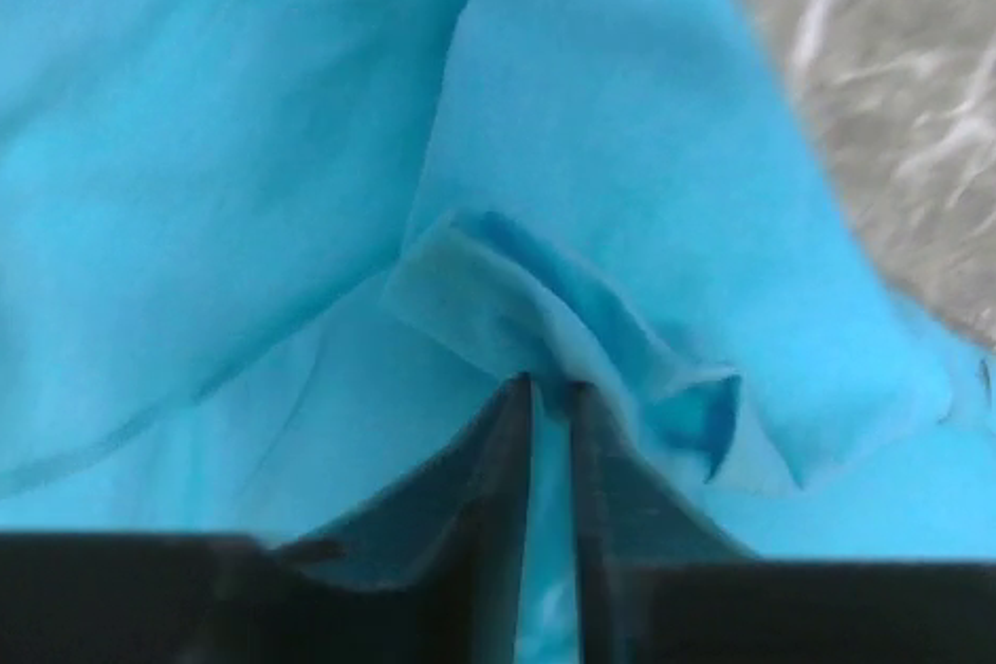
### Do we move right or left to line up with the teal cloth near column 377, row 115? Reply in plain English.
Compared with the jaws, the teal cloth near column 377, row 115 is off to the left.

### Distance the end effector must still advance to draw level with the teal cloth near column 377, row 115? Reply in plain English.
The along-axis distance from the fingertips to the teal cloth near column 377, row 115 works out to 0.051 m.

